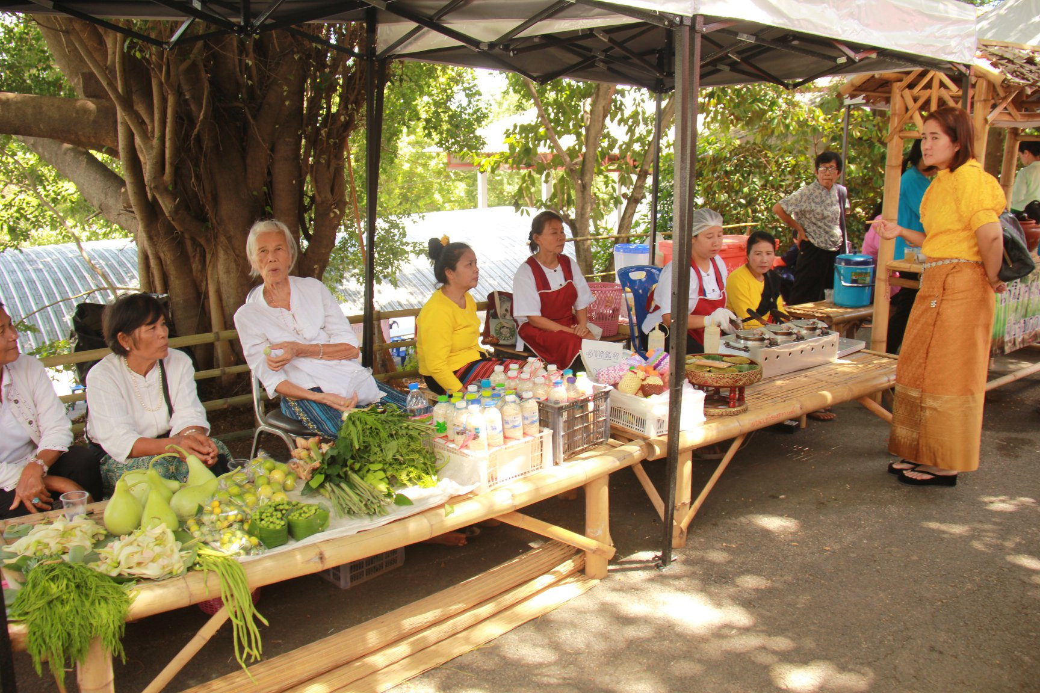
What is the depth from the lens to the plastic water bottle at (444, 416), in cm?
316.0
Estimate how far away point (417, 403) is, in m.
3.539
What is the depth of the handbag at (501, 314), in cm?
541.4
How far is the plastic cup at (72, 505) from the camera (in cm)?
265.4
